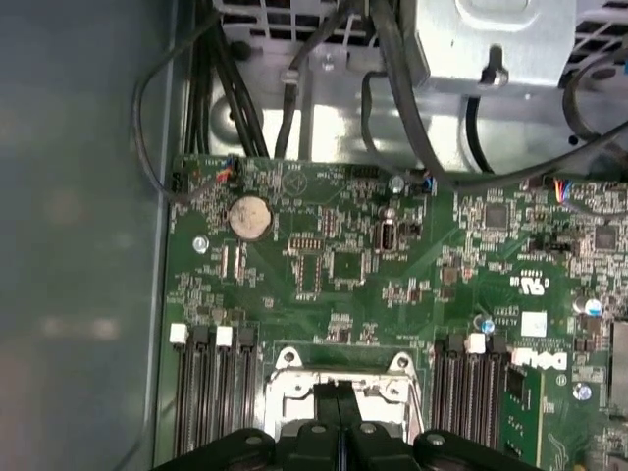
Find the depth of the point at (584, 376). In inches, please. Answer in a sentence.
The camera sees the point at (584, 376) at a depth of 7.7 in.
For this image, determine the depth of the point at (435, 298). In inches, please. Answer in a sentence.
From where the picture was taken, the point at (435, 298) is about 7.6 in away.
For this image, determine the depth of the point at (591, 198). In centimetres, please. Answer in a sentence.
In camera coordinates, the point at (591, 198) has a depth of 19.8 cm.
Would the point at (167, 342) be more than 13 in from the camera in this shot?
no
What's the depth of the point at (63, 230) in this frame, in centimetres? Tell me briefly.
The point at (63, 230) is at a depth of 11.0 cm.
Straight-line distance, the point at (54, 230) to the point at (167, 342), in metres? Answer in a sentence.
The actual distance between the point at (54, 230) and the point at (167, 342) is close to 0.096 m.
